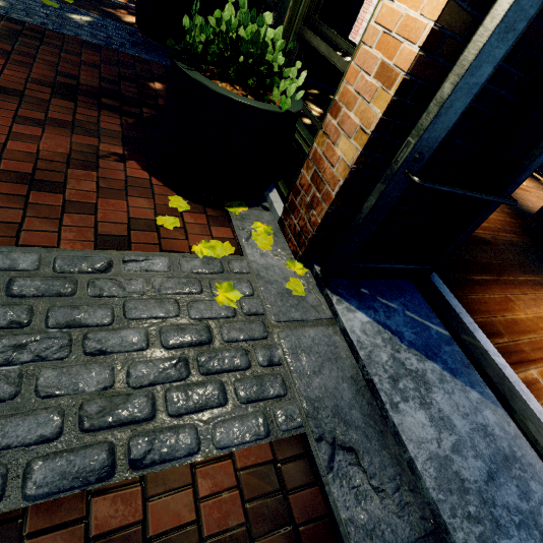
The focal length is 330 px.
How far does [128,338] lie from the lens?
1.69 meters

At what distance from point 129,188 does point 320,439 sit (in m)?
2.21

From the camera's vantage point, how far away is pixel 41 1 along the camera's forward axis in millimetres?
4532

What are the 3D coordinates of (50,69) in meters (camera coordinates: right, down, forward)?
(-2.23, -2.04, 3.40)

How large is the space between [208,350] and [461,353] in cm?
193

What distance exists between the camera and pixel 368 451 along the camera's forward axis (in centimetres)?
171

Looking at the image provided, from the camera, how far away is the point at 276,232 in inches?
110

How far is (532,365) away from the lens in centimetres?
272

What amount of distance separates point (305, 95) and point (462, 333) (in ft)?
17.2

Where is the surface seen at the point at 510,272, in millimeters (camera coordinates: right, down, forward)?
(2962, 8, 3919)

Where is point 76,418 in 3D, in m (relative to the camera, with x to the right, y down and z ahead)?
(-0.81, 0.61, 1.38)

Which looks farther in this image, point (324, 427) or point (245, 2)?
point (245, 2)

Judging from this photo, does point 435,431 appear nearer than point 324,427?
No

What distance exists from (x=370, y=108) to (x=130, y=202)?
176 centimetres

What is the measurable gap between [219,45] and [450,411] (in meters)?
2.83

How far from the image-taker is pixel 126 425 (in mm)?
1418

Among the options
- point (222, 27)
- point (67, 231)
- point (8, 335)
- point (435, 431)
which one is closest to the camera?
point (8, 335)

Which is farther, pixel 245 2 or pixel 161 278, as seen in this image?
pixel 245 2

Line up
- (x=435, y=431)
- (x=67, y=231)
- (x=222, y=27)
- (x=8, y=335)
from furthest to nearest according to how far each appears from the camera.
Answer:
1. (x=222, y=27)
2. (x=67, y=231)
3. (x=435, y=431)
4. (x=8, y=335)

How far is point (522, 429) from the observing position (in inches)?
82.7

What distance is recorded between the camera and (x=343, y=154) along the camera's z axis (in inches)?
83.1

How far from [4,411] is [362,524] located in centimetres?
159

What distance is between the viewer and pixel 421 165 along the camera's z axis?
5.95ft
